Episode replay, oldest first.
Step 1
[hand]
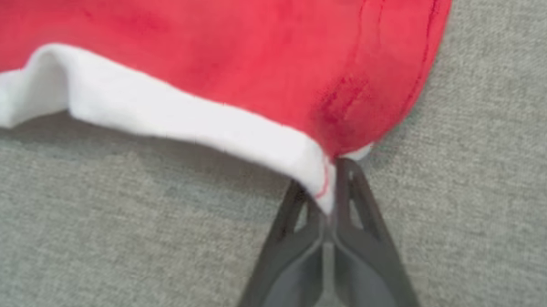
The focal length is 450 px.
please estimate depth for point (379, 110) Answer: about 102mm
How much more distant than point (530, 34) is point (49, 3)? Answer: about 28mm
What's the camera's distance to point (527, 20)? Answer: about 109mm
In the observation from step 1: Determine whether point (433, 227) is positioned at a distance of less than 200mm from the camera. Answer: yes
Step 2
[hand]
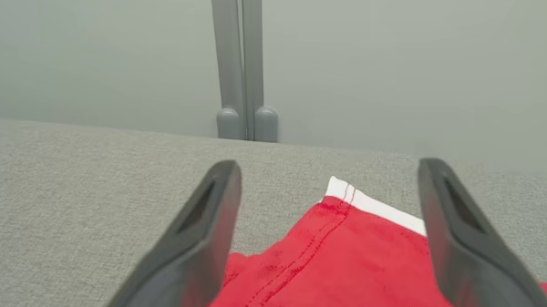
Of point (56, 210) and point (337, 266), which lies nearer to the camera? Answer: point (337, 266)
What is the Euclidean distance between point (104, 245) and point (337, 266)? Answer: about 181mm
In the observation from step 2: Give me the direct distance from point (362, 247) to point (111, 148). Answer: about 278mm
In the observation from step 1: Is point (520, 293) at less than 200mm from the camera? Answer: yes
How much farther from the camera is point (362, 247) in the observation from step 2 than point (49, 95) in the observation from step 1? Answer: 89mm
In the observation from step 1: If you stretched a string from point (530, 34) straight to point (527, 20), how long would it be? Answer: about 4mm
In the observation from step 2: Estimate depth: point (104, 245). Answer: about 317mm
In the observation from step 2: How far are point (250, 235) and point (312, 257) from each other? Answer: about 122mm
